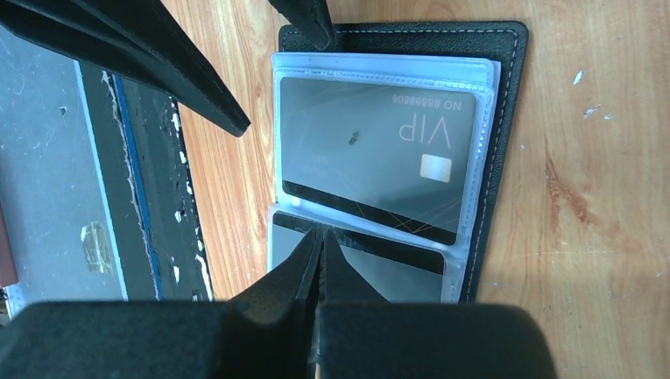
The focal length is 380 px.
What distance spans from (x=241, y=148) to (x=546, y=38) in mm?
151

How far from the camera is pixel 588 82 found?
0.362 ft

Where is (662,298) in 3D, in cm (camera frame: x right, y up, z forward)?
(9.5, -3.1, 10.8)

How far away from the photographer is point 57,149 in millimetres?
361

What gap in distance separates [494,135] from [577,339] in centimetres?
7.2

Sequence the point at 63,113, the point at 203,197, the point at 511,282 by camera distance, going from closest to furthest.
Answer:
the point at 511,282
the point at 203,197
the point at 63,113

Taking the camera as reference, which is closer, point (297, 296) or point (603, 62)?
point (297, 296)

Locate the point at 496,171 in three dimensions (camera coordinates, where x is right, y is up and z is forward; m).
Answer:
(0.054, 0.006, 0.126)

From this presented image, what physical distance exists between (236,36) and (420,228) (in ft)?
0.453

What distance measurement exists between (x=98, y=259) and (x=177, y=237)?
0.136m

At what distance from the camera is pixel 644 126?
0.104 metres

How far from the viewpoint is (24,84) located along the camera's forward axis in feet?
1.273

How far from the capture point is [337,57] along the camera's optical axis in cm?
14.6

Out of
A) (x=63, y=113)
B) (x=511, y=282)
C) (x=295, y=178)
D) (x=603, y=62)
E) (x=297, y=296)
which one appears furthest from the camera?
(x=63, y=113)

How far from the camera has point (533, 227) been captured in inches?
4.93

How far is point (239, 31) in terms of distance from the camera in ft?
0.638

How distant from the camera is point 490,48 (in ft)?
0.391

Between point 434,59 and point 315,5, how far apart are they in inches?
1.78

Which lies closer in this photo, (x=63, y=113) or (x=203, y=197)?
(x=203, y=197)

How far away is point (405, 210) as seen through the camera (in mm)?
142

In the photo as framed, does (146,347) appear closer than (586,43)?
Yes

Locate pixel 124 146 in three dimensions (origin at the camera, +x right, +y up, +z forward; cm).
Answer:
(-15.4, 3.2, 27.6)

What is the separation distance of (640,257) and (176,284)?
26.6 centimetres
